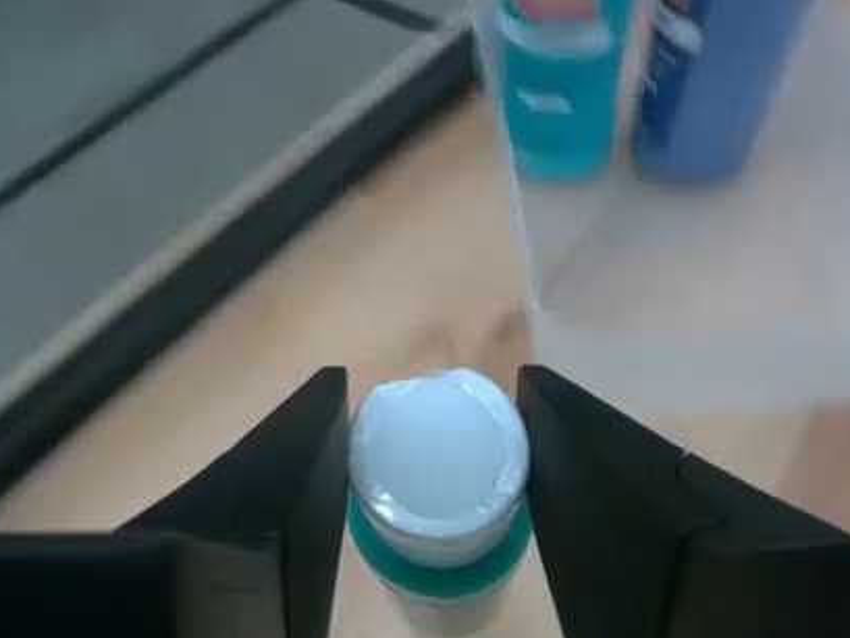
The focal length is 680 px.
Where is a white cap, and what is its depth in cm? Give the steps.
Pixel: (439, 447)
Endpoints: (421, 378), (460, 563)
Size in pixels = √((460 - 421)² + (563 - 378)²) = 189 px
Real size ≈ 2.9 cm
Distance = focal length · real size / size in pixels = 680 · 2.9 / 189 = 10.4 cm
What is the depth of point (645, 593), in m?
0.065
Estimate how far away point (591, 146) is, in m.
0.275
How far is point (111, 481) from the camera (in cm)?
24.2
